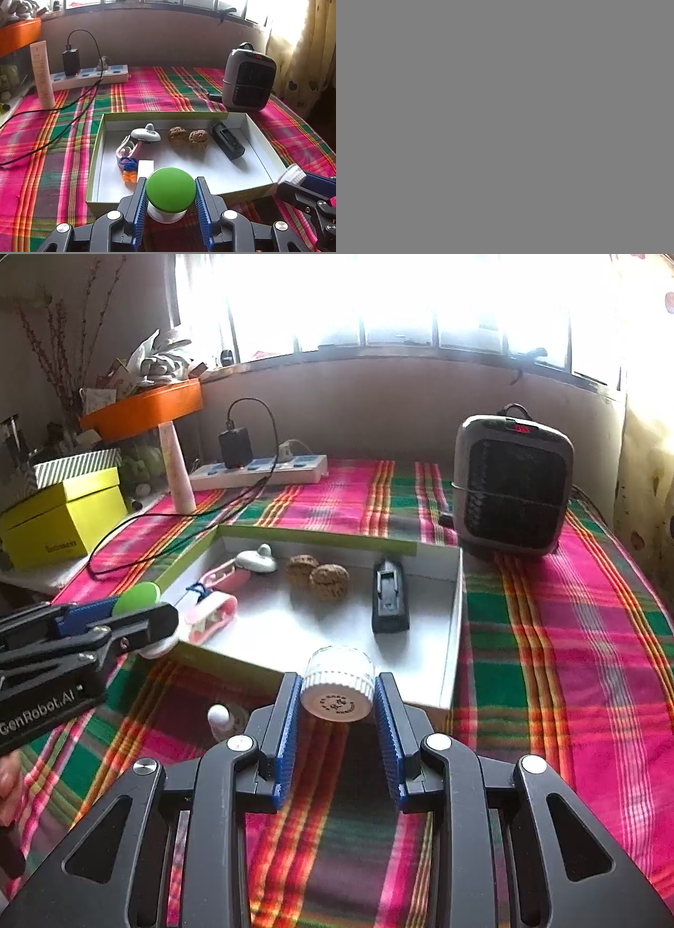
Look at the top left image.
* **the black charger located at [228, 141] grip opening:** 3 cm
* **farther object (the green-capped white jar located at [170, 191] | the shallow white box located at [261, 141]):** The shallow white box
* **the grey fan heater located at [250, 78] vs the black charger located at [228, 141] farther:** The grey fan heater
